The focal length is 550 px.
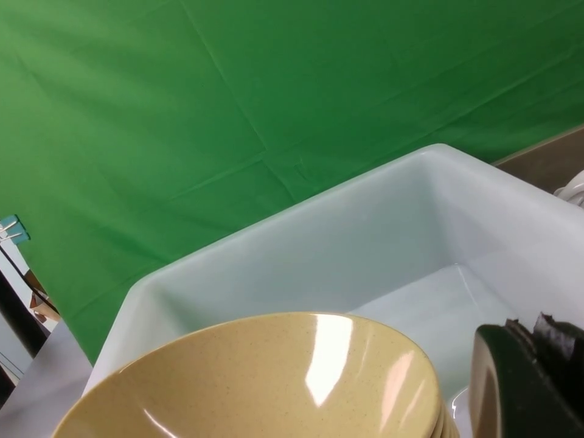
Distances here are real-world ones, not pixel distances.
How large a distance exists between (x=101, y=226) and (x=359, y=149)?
1.098 feet

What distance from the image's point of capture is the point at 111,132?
2.185 ft

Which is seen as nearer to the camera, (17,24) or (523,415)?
(523,415)

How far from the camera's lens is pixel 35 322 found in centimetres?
131.3

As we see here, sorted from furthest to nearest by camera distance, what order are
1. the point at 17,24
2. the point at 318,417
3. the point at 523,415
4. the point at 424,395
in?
the point at 17,24
the point at 318,417
the point at 424,395
the point at 523,415

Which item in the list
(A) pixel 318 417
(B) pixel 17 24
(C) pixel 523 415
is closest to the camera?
(C) pixel 523 415

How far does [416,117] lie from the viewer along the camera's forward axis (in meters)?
0.667

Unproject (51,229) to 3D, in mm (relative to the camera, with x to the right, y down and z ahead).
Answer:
(-298, 13, 696)

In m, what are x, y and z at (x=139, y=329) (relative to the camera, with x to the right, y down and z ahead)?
(-0.157, 0.114, 0.571)

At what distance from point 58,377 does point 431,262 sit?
638 millimetres

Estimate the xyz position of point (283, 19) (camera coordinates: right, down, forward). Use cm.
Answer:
(-1.0, -22.8, 63.3)

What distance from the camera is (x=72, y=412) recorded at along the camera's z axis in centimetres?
34.8

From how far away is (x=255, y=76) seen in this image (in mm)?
650

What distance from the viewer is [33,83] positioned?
0.648 m

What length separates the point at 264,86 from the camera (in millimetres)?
654

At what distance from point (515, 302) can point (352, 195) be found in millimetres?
221

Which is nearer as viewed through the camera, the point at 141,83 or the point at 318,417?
the point at 318,417

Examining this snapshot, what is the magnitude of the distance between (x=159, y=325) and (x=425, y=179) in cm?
34.6

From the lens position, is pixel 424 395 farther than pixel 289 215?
No

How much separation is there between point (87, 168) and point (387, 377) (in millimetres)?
482

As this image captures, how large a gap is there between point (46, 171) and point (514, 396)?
2.229 feet

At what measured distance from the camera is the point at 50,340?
1103 millimetres

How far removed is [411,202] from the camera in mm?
646
